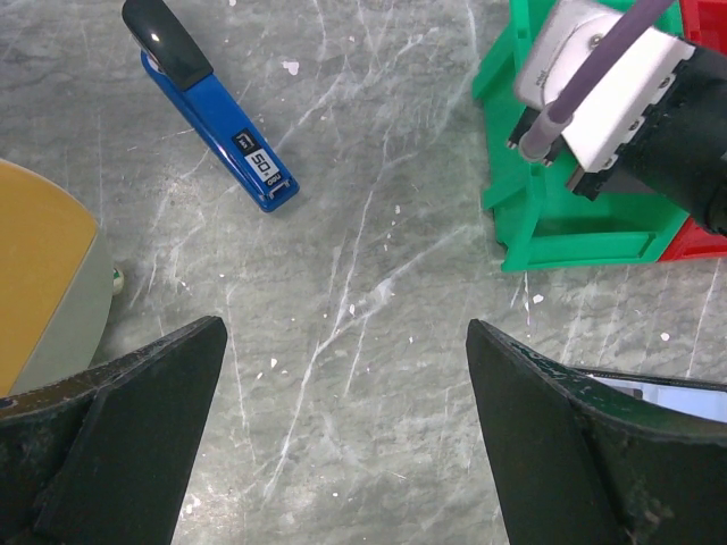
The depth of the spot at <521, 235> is 289 mm.
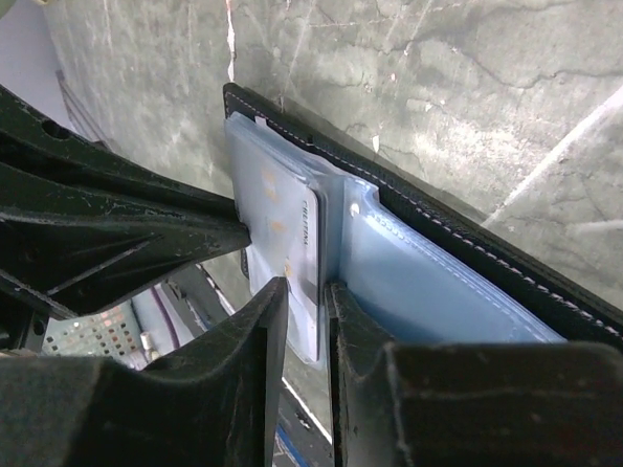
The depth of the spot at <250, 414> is 70 mm.
